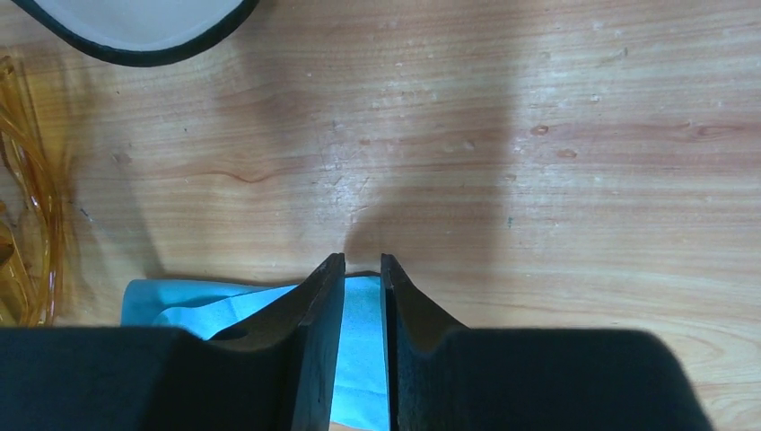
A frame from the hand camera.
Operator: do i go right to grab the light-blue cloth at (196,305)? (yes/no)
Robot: no
